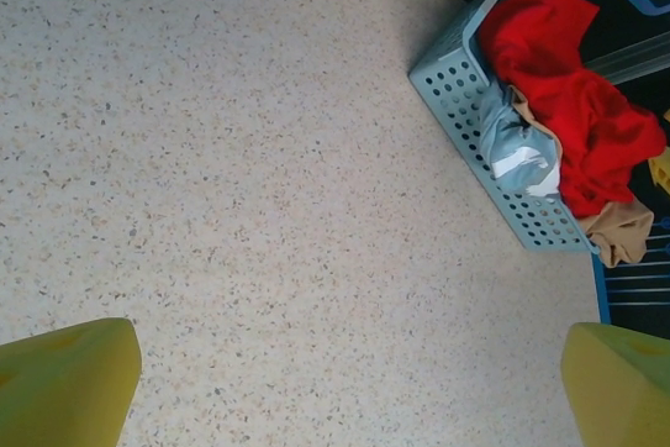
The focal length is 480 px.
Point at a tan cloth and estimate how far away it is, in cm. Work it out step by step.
Position in the image: (621, 231)
Endpoints: (597, 247), (653, 216)
Size in the image = √((653 - 597)² + (247 - 216)²) = 64 px
Actual size ≈ 7.6 cm
Distance = focal length · actual size / size in the image = 480 · 7.6 / 64 = 57.0 cm
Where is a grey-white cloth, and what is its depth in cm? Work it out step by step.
Position in the image: (518, 151)
Endpoints: (480, 138), (554, 138)
Size in the image = 554 - 480 = 74 px
Actual size ≈ 7.1 cm
Distance = focal length · actual size / size in the image = 480 · 7.1 / 74 = 46.1 cm
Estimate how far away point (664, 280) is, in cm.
66.9
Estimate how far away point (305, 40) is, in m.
0.435
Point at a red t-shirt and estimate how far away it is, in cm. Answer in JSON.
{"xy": [571, 108], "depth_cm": 44.4}
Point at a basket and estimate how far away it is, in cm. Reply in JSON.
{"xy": [467, 83], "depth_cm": 47.3}
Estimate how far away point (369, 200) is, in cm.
44.0
